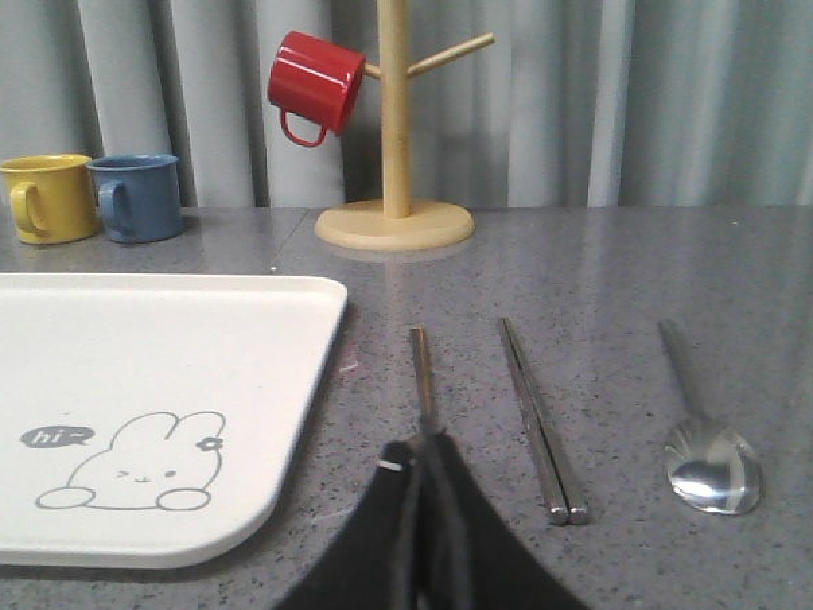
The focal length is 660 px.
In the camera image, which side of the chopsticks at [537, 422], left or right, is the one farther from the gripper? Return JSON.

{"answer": "right"}

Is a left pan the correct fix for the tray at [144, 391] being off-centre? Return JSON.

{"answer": "yes"}

